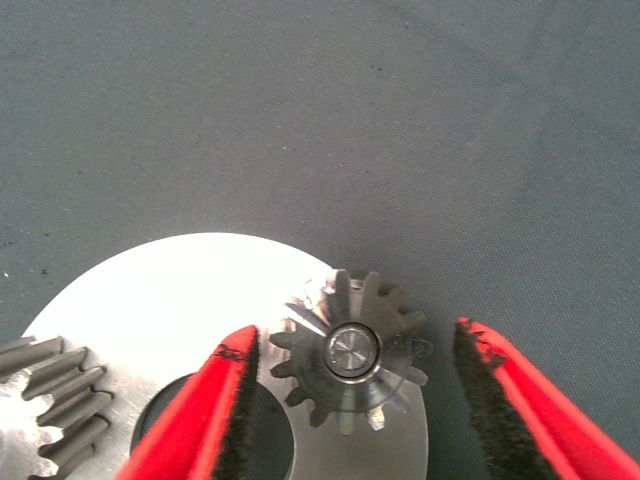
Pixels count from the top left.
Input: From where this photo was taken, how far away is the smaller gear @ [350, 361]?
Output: Somewhere near 9.0 cm.
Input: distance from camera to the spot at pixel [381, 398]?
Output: Roughly 8.9 cm.
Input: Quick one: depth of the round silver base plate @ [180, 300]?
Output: I'd say 12.2 cm.
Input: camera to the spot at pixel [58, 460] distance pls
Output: It's 9.4 cm away.
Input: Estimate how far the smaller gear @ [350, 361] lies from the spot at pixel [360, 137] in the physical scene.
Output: Approximately 8.4 cm.
